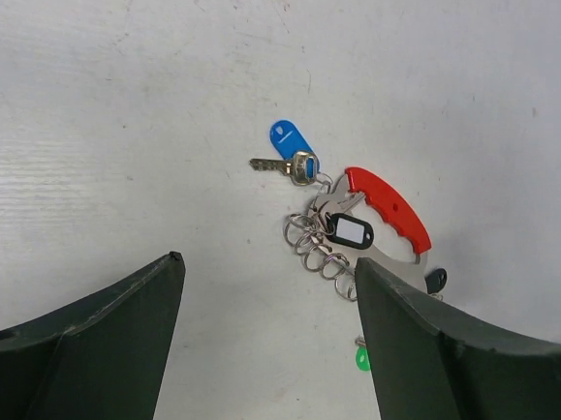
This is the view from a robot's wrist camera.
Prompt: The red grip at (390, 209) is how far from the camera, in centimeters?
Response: About 32.3cm

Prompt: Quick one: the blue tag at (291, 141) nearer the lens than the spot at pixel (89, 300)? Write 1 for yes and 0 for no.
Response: 0

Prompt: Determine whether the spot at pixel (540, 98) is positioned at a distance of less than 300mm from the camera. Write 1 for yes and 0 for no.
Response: 0

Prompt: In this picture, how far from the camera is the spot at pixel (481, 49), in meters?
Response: About 0.435m

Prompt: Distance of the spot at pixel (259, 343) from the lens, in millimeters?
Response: About 250mm

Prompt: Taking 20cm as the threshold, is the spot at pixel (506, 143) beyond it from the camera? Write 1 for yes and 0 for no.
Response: 1

